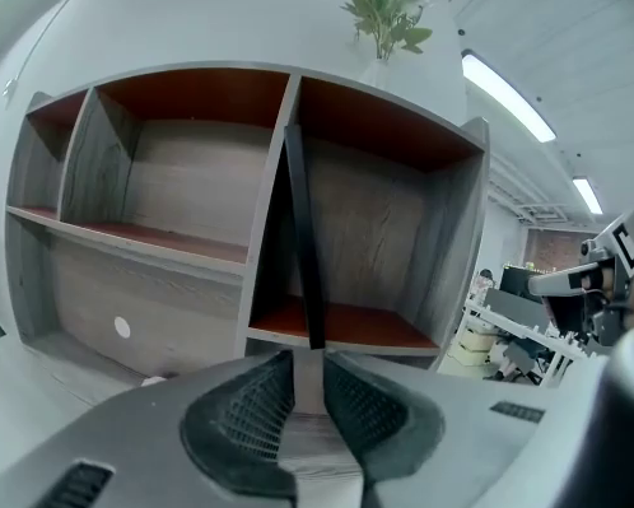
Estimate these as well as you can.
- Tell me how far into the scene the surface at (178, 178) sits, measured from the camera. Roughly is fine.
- 0.27 m, roughly.
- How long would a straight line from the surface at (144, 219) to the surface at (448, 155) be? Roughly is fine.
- Looks like 0.51 m.
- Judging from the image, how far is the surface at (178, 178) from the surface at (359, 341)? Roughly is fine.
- roughly 0.37 m
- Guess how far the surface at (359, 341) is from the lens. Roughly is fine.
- Looks like 0.21 m.
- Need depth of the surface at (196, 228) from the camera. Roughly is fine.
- Depth: 0.29 m.
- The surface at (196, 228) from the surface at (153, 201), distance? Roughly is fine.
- Best guess: 0.10 m.
